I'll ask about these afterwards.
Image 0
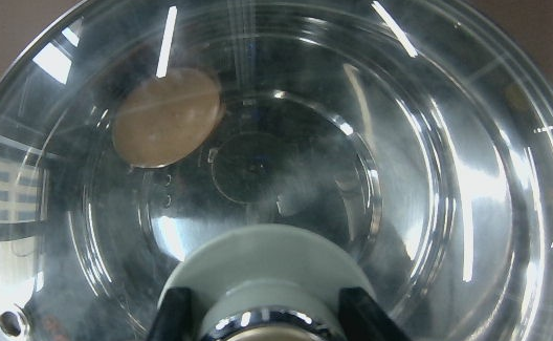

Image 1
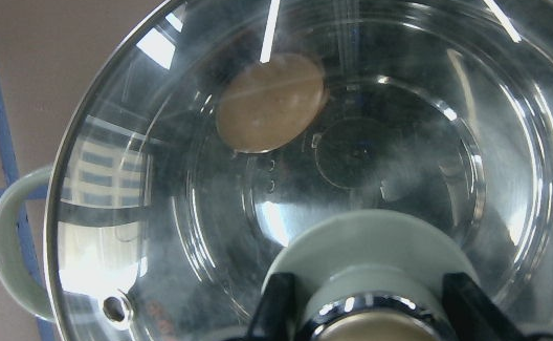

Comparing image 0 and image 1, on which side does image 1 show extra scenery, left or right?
left
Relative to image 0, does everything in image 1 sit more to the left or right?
right
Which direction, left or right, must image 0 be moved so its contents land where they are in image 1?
right
